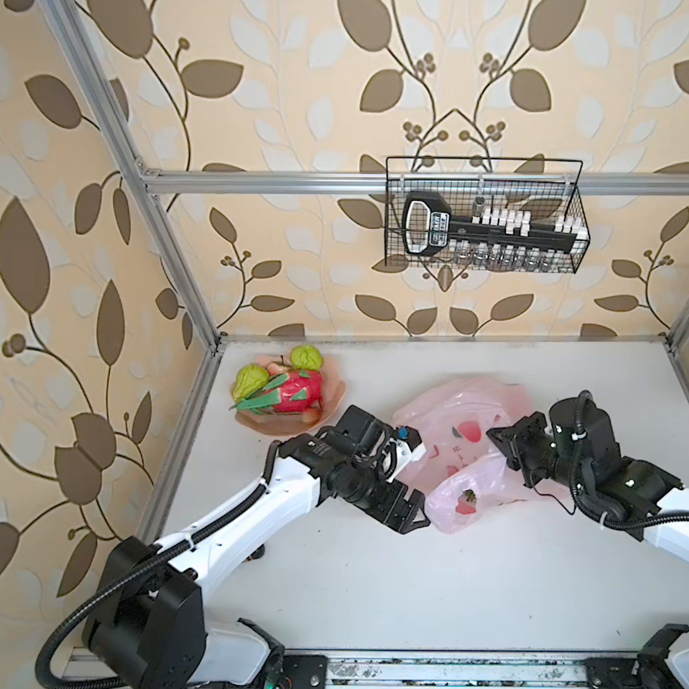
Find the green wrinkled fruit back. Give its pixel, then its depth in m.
(307, 357), 1.068 m
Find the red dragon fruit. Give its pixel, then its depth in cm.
(297, 390), 101.3 cm
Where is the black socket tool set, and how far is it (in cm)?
(538, 242), 86.0 cm
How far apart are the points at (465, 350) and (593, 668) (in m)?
0.730
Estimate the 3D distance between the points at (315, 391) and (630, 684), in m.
0.762
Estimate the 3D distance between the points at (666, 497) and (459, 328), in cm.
77.3
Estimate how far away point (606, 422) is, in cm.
57.6
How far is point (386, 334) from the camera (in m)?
1.257
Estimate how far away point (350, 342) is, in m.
1.230
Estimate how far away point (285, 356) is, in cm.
109.4
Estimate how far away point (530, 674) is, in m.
0.766
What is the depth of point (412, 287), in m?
1.143
